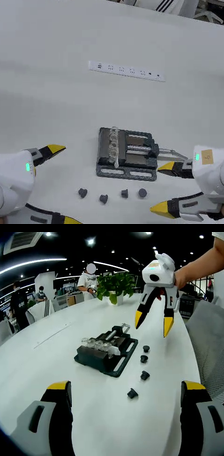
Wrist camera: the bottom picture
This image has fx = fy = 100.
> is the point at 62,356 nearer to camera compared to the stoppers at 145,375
Nope.
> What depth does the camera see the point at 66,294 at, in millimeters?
2829
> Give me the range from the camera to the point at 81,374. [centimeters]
21.7
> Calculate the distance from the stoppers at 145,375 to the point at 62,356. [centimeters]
24.2
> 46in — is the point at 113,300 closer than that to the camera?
Yep.
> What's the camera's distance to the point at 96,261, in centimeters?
418.6
